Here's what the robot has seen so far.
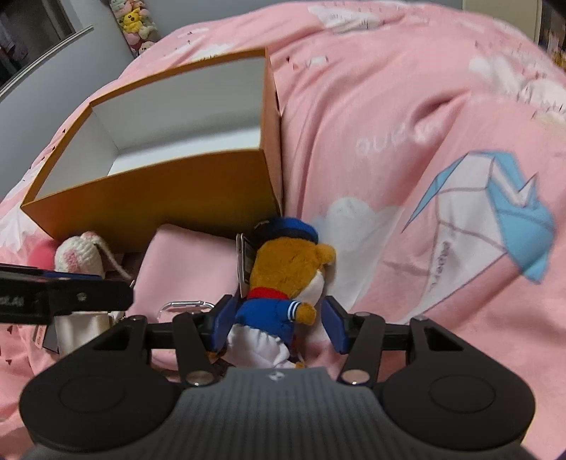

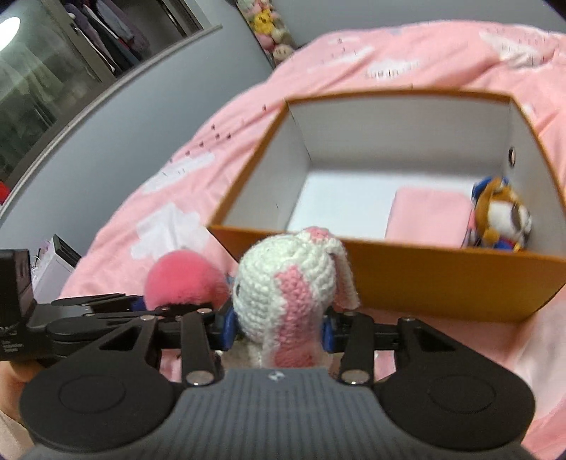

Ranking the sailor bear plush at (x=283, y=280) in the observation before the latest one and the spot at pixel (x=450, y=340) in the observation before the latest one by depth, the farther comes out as the sailor bear plush at (x=283, y=280) in the observation before the latest one.
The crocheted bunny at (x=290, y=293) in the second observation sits 0.097 metres from the camera.
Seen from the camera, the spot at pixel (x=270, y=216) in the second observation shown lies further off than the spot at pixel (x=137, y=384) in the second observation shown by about 0.262 metres.
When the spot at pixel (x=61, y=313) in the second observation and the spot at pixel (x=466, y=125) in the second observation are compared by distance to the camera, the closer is the spot at pixel (x=61, y=313) in the second observation.
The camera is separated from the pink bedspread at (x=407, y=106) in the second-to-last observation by 0.175 metres.
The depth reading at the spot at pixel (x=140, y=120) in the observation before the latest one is 0.350 metres.
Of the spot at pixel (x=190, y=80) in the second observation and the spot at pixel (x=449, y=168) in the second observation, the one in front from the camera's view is the spot at pixel (x=449, y=168) in the second observation.
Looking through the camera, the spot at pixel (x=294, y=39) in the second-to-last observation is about 0.470 metres away.
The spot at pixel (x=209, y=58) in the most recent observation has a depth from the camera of 1.470 metres.
